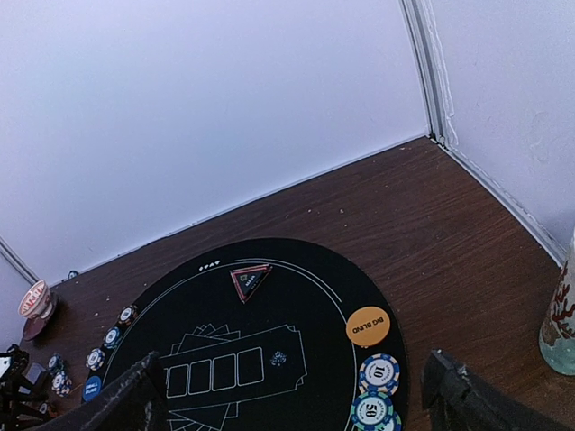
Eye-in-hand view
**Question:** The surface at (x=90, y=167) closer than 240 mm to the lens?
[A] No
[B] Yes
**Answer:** A

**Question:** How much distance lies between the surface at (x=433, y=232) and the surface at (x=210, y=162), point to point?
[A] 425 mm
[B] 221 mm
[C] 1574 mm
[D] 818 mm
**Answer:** A

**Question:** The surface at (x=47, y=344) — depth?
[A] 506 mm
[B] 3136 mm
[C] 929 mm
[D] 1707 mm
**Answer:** A

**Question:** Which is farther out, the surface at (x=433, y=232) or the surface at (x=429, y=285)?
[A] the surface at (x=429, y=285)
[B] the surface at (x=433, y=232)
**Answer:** B

